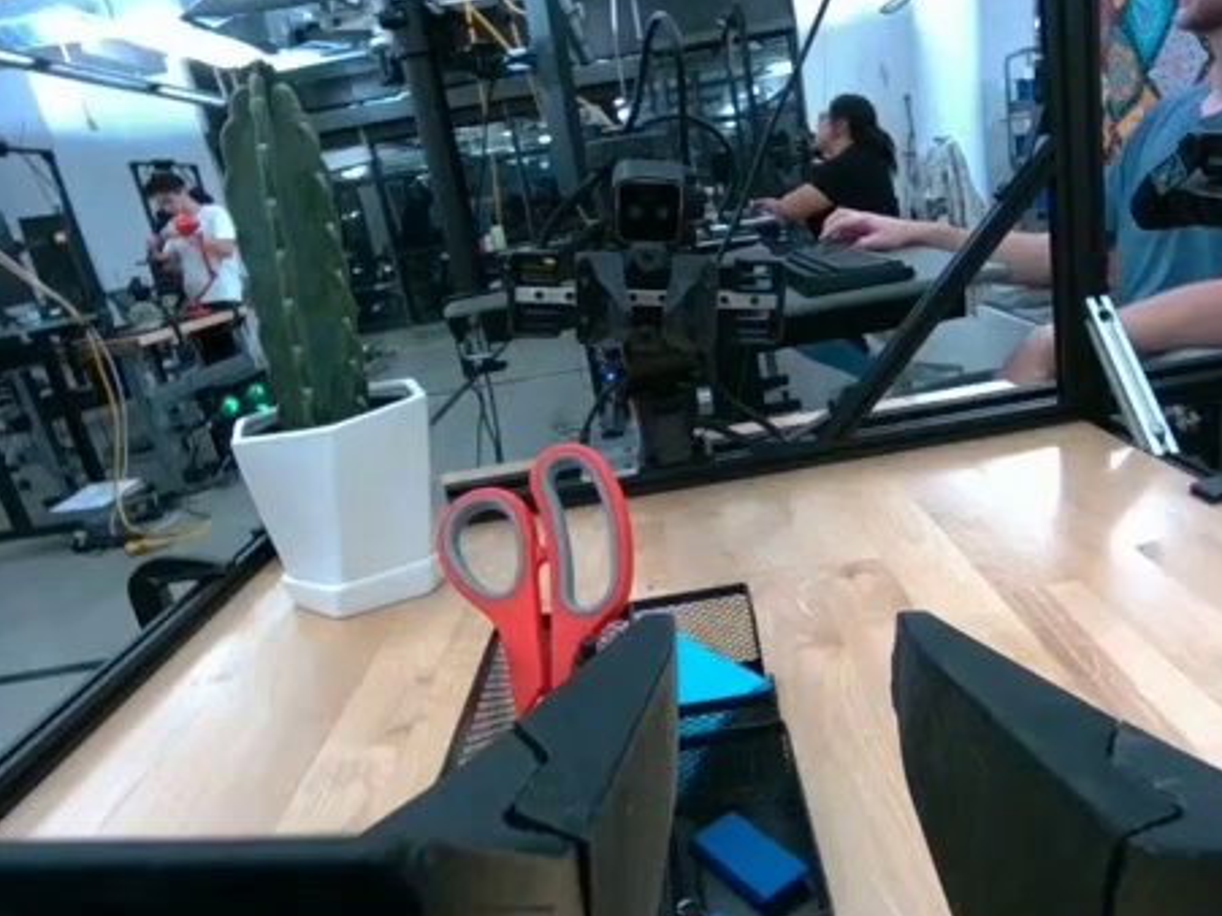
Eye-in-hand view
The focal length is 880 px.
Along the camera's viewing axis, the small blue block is 0.324 m out.
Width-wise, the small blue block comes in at 0.025 m.
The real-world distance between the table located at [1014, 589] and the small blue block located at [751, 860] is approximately 0.267 m.
